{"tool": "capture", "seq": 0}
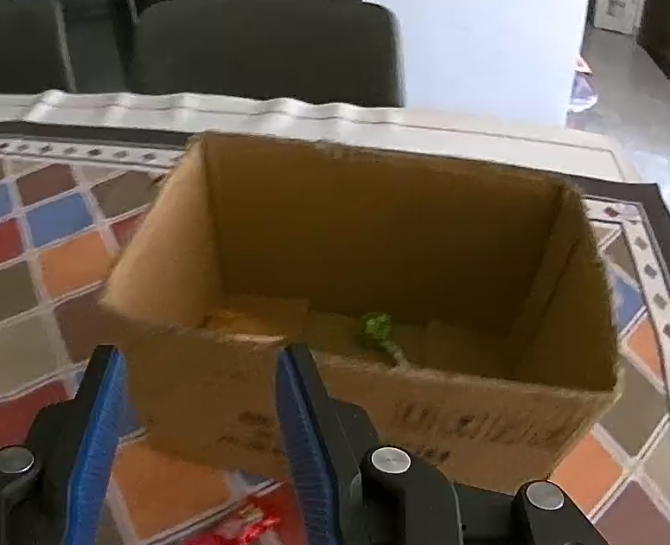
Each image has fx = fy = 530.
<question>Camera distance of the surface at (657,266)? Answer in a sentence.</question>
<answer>It's 457 millimetres away.</answer>
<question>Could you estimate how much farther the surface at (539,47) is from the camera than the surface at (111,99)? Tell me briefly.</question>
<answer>By about 603 millimetres.</answer>
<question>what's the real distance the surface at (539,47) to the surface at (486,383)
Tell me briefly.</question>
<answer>About 1330 millimetres, straight-line.</answer>
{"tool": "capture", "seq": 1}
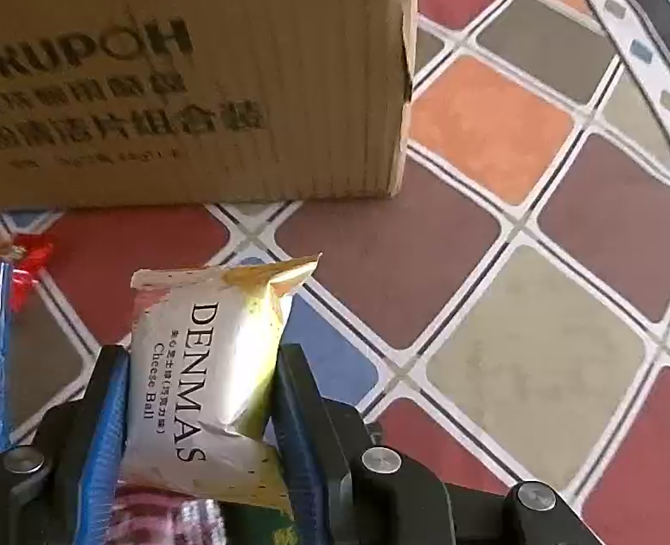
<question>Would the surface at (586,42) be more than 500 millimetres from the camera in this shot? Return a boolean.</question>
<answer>False</answer>
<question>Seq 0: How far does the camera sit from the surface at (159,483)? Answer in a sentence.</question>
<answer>It's about 309 millimetres away.</answer>
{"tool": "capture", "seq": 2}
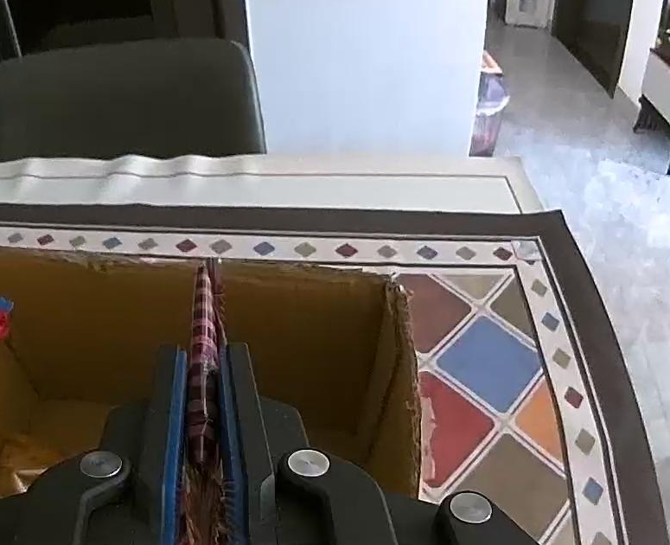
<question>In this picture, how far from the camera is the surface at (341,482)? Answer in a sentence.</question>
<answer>It's about 80 millimetres away.</answer>
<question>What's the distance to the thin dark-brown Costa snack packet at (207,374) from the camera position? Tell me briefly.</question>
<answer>Roughly 113 millimetres from the viewpoint.</answer>
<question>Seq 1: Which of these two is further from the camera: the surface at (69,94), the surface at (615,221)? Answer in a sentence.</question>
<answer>That would be the surface at (615,221).</answer>
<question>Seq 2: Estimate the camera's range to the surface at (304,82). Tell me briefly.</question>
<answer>Approximately 1299 millimetres.</answer>
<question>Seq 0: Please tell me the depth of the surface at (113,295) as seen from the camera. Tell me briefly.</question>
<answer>About 225 millimetres from the camera.</answer>
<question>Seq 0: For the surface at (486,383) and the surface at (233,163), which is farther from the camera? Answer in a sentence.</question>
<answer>The surface at (233,163) is further away.</answer>
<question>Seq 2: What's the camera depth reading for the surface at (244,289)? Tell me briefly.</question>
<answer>About 244 millimetres from the camera.</answer>
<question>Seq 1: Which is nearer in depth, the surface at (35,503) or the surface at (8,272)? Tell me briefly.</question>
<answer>the surface at (35,503)</answer>
